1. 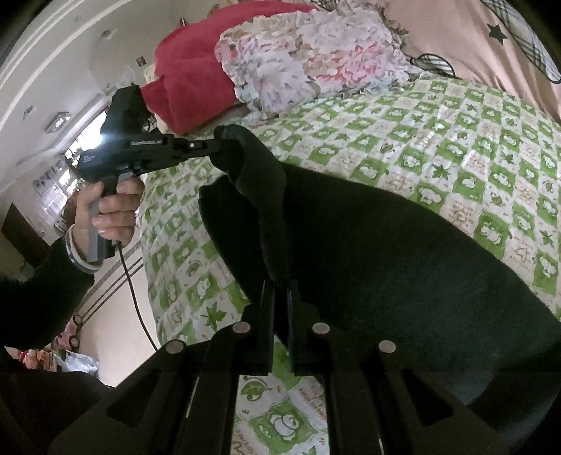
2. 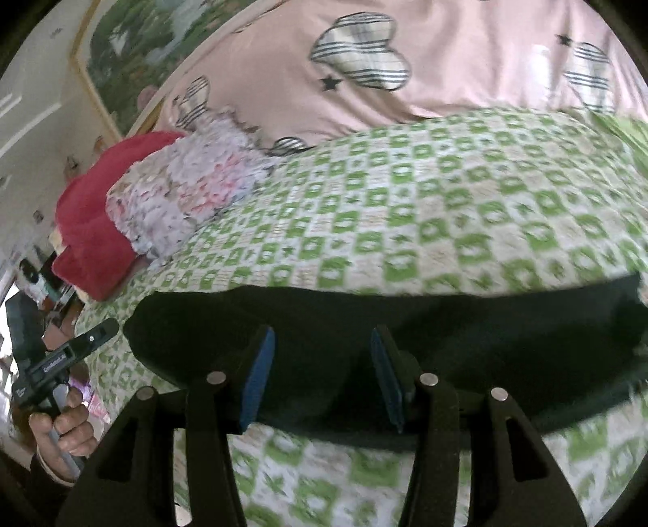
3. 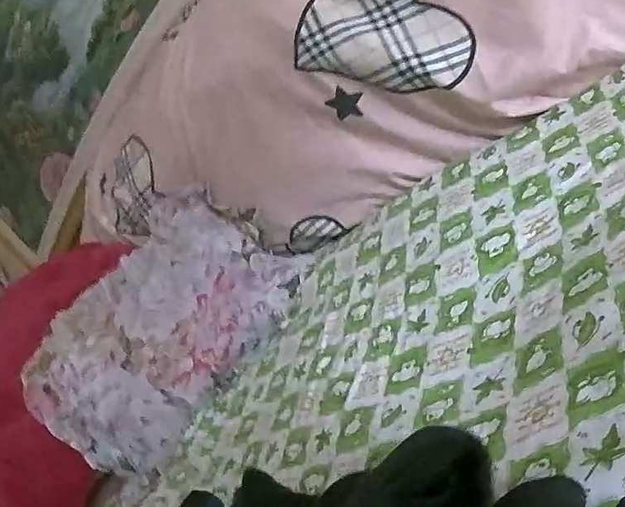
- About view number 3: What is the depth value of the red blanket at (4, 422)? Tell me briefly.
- Estimated at 25.6 in.
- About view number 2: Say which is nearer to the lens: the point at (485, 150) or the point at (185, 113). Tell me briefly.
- It's the point at (485, 150).
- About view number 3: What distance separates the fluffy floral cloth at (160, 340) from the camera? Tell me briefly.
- The camera is 26.6 in from the fluffy floral cloth at (160, 340).
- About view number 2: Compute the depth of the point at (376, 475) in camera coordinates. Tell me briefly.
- It's about 5.0 in away.
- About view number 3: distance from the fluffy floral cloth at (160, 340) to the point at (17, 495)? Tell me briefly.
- It comes to 12.7 in.
